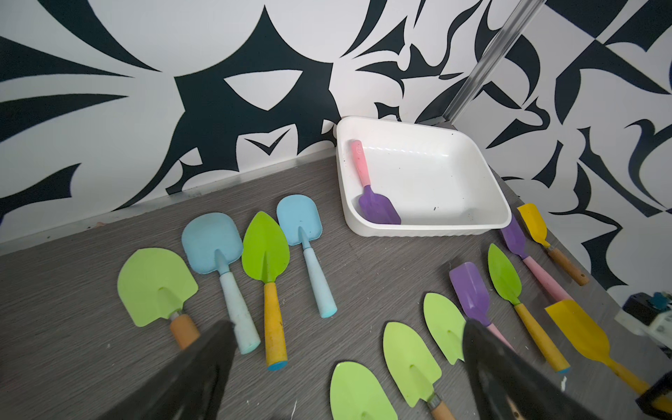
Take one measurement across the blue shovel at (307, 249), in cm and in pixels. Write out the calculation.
Real size ≈ 20.1 cm
Opposite edges: (291, 195), (327, 317)
Apparent size = √((327 - 291)² + (317 - 195)²) = 127 px
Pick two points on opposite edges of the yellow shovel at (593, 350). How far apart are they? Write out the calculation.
Real size ≈ 4.3 cm
Opposite edges: (586, 357), (608, 339)
Apparent size = √((608 - 586)² + (357 - 339)²) = 28 px
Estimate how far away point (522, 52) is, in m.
0.580
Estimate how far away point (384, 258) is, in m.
0.430
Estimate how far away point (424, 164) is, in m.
0.580
